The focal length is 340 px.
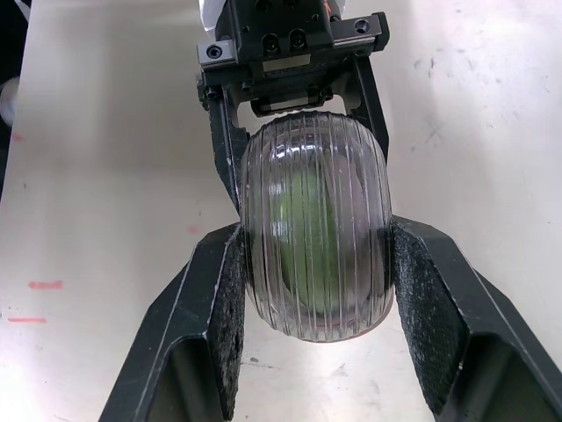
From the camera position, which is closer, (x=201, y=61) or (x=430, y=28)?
(x=201, y=61)

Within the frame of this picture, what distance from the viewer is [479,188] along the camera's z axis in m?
0.199

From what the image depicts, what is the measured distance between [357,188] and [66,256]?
0.184m

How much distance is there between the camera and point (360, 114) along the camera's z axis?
0.437 feet

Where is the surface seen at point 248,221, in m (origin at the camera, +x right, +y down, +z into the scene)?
(-0.010, 0.003, 0.102)

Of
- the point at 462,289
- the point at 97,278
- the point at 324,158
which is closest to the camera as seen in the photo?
the point at 462,289

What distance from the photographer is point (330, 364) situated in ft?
0.591

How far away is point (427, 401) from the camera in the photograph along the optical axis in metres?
0.074

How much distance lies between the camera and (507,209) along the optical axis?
7.75 inches

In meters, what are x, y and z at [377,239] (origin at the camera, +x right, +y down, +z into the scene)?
(0.026, 0.008, 0.093)

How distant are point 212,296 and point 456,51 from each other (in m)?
0.228

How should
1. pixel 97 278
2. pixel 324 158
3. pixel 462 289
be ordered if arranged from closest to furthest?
1. pixel 462 289
2. pixel 324 158
3. pixel 97 278

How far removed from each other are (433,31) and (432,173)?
96 millimetres

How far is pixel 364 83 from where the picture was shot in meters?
0.131

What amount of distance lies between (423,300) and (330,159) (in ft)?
0.141

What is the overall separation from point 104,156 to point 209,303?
0.179 metres

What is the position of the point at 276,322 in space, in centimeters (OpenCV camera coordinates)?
(-0.2, 3.1, 9.6)

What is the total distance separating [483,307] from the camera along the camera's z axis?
61 millimetres

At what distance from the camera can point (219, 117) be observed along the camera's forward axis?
0.131m

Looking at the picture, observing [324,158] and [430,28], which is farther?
[430,28]

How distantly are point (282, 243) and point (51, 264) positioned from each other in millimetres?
175

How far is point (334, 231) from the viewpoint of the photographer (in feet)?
0.289

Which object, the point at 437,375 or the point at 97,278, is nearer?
the point at 437,375
